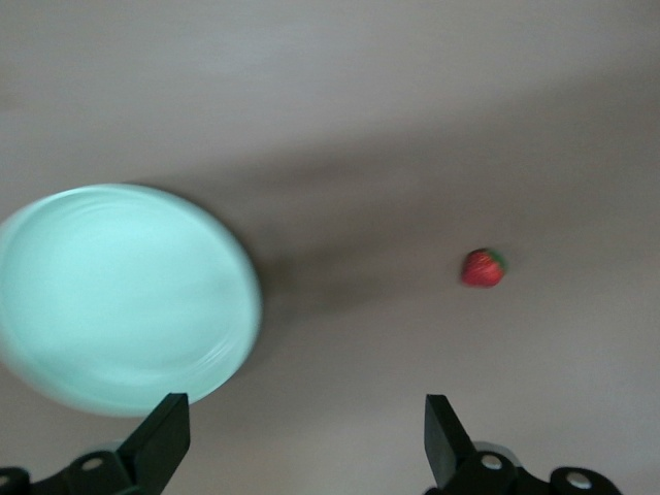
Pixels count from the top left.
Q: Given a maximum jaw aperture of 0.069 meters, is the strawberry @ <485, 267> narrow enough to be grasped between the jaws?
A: Yep
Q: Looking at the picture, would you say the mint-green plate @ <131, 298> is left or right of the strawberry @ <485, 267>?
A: left
